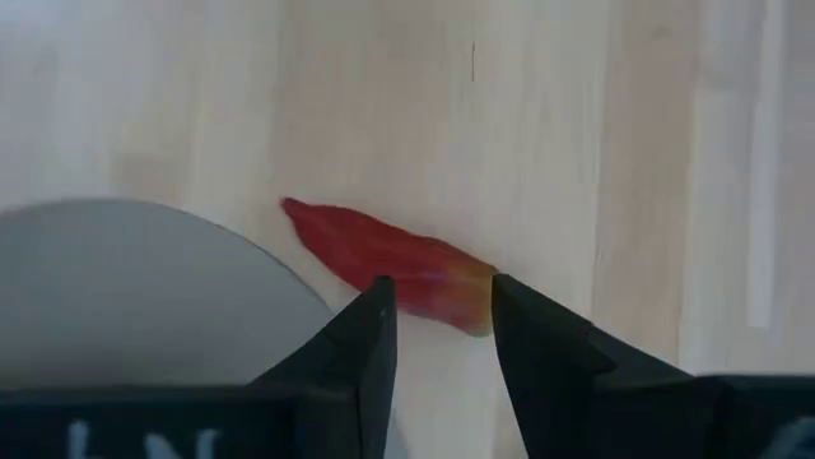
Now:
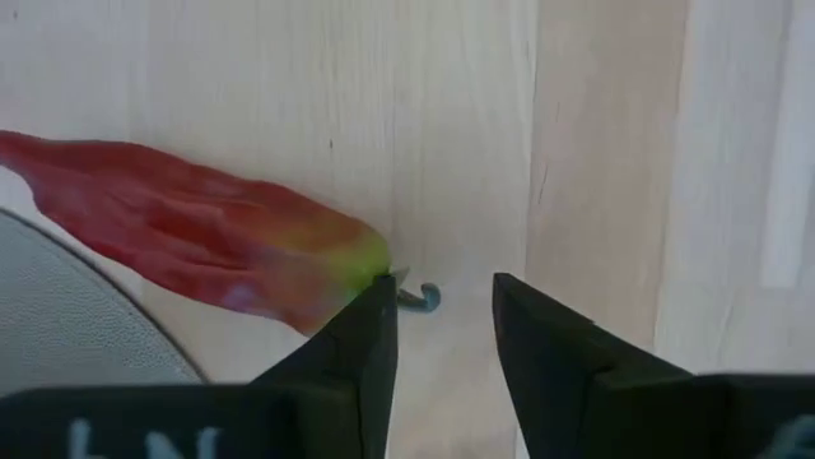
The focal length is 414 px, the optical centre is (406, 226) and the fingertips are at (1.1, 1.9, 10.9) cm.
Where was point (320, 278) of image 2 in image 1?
[469, 298]
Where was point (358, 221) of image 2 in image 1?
[486, 264]
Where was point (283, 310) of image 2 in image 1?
[451, 316]
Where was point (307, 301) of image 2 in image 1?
[464, 311]
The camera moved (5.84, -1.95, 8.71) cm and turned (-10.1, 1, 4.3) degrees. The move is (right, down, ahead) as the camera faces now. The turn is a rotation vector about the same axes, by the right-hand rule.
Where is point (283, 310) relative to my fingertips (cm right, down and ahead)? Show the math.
In image 1: (451, 316)
Lens distortion: small
Without the rotation = (451, 316) rotated by (10.1, -1, -4.3) degrees = (447, 238)
Disparity in x = 447 − 283 = 164 px
Pixels from centre = 447 − 406 = 41 px
Depth = (focal length × move right − pixels from centre × move ahead) ÷ disparity = (414 × 5.84 − 41 × 8.71) ÷ 164 = (2417.76 − 357.11) ÷ 164 = 2060.65 ÷ 164 = 12.6 cm
Right of the camera = (x − centre x) × depth ÷ focal length = (283 − 406) × 12.6 ÷ 414 = -3.7 cm
Down from the camera = (y − centre y) × depth ÷ focal length = (310 − 226) × 12.6 ÷ 414 = 2.6 cm
Offset = (right, down, depth) − fingertips = (-3.7, 2.6, 12.6) − (1.1, 1.9, 10.9) = (-4.8, 0.7, 1.7) cm
Between the fingers? maybe
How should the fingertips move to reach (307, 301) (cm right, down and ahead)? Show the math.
In image 1: (464, 311)
Lens distortion: small
Without the rotation = (464, 311) rotated by (10.1, -1, -4.3) degrees = (459, 233)
Disparity in x = 459 − 307 = 152 px
Pixels from centre = 459 − 406 = 53 px
Depth = (focal length × move right − pixels from centre × move ahead) ÷ disparity = (414 × 5.84 − 53 × 8.71) ÷ 152 = (2417.76 − 461.63) ÷ 152 = 1956.13 ÷ 152 = 12.9 cm
Right of the camera = (x − centre x) × depth ÷ focal length = (307 − 406) × 12.9 ÷ 414 = -3.1 cm
Down from the camera = (y − centre y) × depth ÷ focal length = (301 − 226) × 12.9 ÷ 414 = 2.3 cm
Offset = (right, down, depth) − fingertips = (-3.1, 2.3, 12.9) − (1.1, 1.9, 10.9) = (-4.2, 0.4, 2.0) cm
Between the fingers? no
